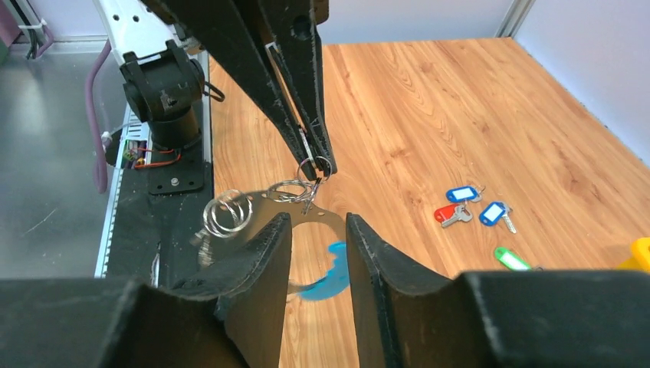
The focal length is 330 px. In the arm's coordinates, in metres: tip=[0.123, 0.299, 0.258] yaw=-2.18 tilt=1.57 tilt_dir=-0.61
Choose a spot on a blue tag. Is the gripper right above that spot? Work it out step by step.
Blue tag: pixel (493, 212)
Spot straight below the gripper: (292, 350)
Error right in the picture ≈ 0.273 m
Error up in the picture ≈ 0.180 m
Picture right, in the arm's axes = (cos(yaw), sin(yaw)) = (cos(-2.18), sin(-2.18)) = (-0.572, -0.820)
Picture up, in the arm's axes = (-sin(yaw), cos(yaw)) = (0.820, -0.572)
Move = error right × picture right + error up × picture up = 0.273 × (-0.572, -0.820) + 0.180 × (0.820, -0.572) = (-0.009, -0.327) m
Goal = tip + move = (0.123, 0.299) + (-0.009, -0.327) = (0.114, -0.028) m
Length of the move = √((-0.009)² + (-0.327)²) = 0.327 m
Lined up (within 0.02 m)? 0.327 ≥ 0.02, so no
